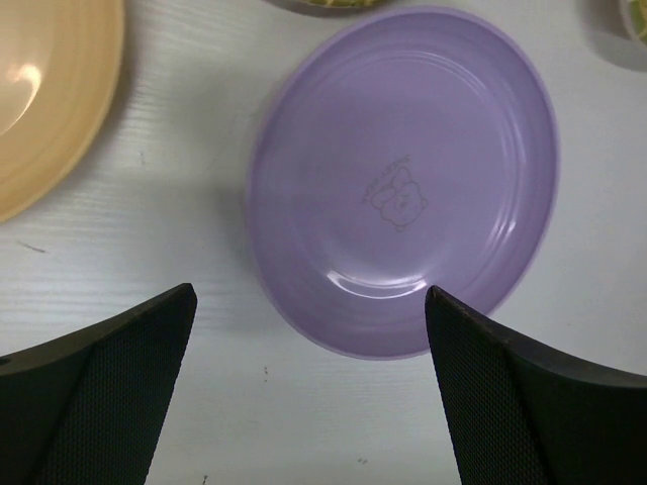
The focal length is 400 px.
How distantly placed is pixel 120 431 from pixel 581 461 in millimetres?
96

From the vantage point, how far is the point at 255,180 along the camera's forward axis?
0.206 metres

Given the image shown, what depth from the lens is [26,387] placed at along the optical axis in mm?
65

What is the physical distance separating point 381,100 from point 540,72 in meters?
0.116

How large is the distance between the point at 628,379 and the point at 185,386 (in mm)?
229

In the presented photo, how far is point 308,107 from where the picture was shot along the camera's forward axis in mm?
212

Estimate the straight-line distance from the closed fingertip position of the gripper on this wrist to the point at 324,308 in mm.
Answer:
97

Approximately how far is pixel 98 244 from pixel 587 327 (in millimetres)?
384

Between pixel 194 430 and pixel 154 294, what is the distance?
0.320ft

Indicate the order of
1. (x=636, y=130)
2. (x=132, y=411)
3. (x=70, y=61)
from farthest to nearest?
(x=636, y=130)
(x=70, y=61)
(x=132, y=411)

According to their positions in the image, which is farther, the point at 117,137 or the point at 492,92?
the point at 492,92

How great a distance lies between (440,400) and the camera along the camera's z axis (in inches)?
12.35

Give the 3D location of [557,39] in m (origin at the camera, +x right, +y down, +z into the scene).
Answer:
(0.149, -0.132, 0.250)

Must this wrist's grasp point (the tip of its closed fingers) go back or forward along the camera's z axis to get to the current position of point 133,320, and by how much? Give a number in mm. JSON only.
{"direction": "back", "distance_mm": 47}

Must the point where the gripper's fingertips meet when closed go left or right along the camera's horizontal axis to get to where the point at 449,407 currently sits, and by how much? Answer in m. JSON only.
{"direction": "right", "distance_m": 0.043}

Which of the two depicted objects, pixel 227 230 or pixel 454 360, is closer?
pixel 454 360

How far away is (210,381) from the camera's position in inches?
9.59

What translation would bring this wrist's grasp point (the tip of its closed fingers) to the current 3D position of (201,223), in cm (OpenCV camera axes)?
(-5.9, -2.9, 6.4)

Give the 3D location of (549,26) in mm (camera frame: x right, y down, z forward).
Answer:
(141, -137, 246)

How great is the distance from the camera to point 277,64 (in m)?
0.201

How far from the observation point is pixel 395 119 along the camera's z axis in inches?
9.00

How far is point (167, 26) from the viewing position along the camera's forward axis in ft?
0.593

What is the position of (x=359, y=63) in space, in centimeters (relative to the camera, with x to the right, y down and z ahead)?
(1.9, -9.8, 21.2)

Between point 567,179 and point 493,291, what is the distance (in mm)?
103

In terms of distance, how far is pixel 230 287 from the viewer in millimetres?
229

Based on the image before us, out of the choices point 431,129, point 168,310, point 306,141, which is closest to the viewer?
point 168,310

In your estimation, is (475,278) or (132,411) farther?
(475,278)
